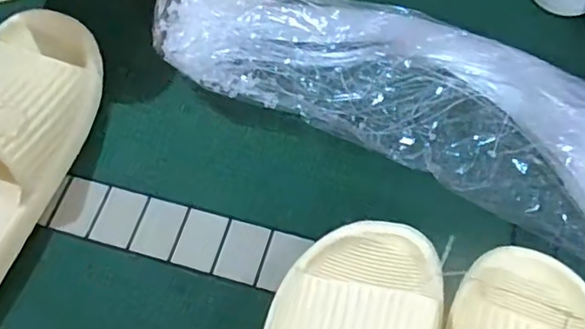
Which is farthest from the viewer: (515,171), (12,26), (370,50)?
(12,26)

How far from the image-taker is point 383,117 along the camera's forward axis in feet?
1.331

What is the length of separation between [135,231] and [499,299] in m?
0.247

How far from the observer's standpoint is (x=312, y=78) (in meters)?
0.413

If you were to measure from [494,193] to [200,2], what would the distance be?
24.7 centimetres

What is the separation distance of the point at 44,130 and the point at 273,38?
16.9 centimetres

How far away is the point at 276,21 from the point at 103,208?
0.598 feet

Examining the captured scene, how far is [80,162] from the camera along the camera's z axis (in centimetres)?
43.2

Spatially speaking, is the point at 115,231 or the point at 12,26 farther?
the point at 12,26

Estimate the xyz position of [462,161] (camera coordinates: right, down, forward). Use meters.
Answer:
(0.119, -0.002, 0.387)

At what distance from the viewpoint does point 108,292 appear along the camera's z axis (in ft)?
1.290

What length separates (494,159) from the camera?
15.09 inches

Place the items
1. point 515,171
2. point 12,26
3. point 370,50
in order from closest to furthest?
1. point 515,171
2. point 370,50
3. point 12,26

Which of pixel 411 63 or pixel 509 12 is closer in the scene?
pixel 411 63

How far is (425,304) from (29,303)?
25.9 cm

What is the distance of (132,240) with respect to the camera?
15.89 inches

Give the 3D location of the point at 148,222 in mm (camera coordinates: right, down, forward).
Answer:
(-99, 40, 408)

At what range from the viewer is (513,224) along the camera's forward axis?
1.233 feet

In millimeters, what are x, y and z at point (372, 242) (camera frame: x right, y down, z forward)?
(52, 50, 365)

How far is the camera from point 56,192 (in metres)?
0.420

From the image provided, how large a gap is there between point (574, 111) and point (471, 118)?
0.230ft

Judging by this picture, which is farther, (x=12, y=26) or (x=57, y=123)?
(x=12, y=26)

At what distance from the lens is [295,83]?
411 millimetres
